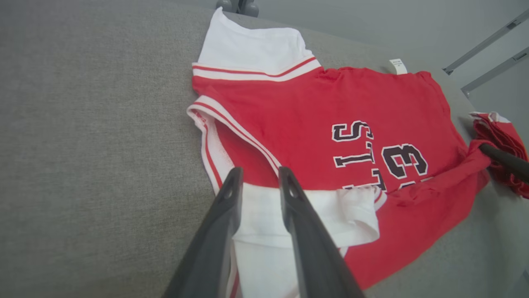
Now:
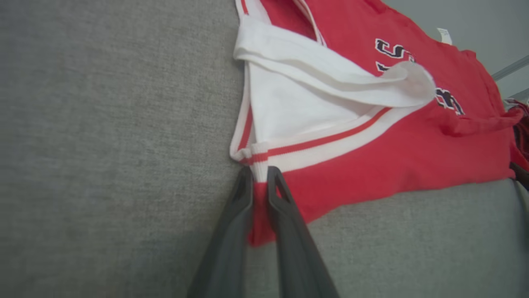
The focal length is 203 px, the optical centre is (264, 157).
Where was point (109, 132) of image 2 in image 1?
out of view
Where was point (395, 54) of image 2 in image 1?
[353, 134]
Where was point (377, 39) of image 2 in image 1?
[334, 126]
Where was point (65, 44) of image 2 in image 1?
[81, 284]
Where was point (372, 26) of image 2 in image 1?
[326, 109]
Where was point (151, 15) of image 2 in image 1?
[136, 218]
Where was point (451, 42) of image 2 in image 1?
[406, 69]
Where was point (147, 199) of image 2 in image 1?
out of view
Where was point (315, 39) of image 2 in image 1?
[274, 166]
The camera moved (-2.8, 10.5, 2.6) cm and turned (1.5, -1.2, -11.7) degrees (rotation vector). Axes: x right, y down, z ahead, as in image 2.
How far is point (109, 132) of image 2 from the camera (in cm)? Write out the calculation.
In image 1: out of view, so can't triangulate
Depth ≈ 8.3 cm
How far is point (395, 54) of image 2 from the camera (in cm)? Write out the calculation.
In image 1: (353, 134)
Lens distortion: small
With the camera's turn undone = (353, 134) rotated by (-1.5, 1.2, 11.7) degrees = (360, 158)
Parallax in y = 158 - 54 = 104 px
Pixels from centre = 158 - 157 = 1 px
Depth = (focal length * move down - pixels from centre * move ahead) / parallax = (203 * 10.5 - 1 * 2.6) / 104 = (2131.5 - 2.6) / 104 = 2128.9 / 104 = 20.5 cm
